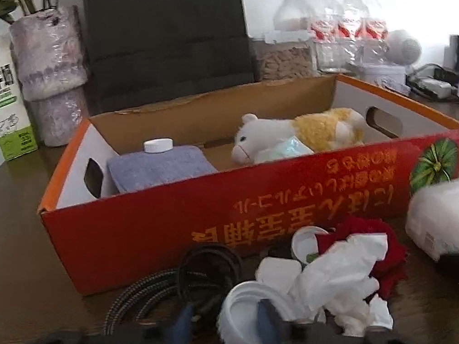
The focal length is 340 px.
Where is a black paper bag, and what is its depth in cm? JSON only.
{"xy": [164, 7], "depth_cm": 44.9}
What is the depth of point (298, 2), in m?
0.55
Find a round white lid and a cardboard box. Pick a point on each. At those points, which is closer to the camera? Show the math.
Round white lid: at (159, 145), depth ≈ 34.4 cm
Cardboard box: at (108, 240), depth ≈ 20.1 cm
Comparison: 20.1 < 34.4
Answer: cardboard box
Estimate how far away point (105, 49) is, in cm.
47.2
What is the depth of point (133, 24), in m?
0.46
